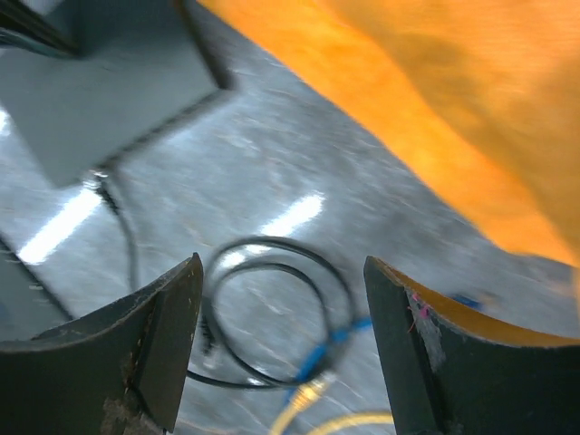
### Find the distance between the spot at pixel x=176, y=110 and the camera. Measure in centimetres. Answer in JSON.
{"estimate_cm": 23.5}

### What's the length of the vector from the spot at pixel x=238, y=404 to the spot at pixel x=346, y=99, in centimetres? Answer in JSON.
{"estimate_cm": 29.0}

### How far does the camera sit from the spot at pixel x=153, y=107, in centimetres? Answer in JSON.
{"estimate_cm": 23.8}

